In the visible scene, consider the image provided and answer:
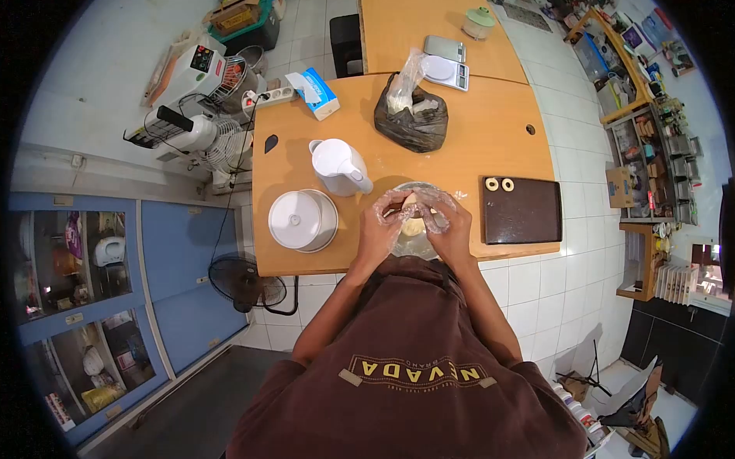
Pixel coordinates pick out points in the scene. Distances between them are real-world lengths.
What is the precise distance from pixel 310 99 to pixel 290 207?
367 mm

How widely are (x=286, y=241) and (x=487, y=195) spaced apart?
67.5cm

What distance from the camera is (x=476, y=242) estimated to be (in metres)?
0.76

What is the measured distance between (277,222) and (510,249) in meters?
0.78

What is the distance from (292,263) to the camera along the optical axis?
803 millimetres

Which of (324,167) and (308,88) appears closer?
(324,167)

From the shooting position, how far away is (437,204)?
37.7cm

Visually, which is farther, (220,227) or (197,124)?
(220,227)

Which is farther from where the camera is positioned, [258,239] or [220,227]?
[220,227]

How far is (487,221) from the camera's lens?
0.75m

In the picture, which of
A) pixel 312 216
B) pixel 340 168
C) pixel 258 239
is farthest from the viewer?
pixel 258 239

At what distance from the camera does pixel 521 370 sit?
0.27 meters

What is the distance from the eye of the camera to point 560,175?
136.9cm

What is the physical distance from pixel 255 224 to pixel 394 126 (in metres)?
0.59

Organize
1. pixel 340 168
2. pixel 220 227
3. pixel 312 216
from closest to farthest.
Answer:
pixel 340 168 < pixel 312 216 < pixel 220 227

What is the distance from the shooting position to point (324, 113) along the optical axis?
29.78 inches

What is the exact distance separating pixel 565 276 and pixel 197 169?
115.12 inches

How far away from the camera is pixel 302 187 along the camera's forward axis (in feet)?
2.60

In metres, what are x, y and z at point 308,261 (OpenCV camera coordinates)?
(-0.203, 0.108, 0.805)

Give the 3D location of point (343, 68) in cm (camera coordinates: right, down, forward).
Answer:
(-15.1, -97.5, 120.2)

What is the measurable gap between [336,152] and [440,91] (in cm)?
48.7

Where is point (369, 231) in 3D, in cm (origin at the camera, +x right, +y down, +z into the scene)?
(0.3, 0.3, 38.9)

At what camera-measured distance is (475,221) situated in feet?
2.52
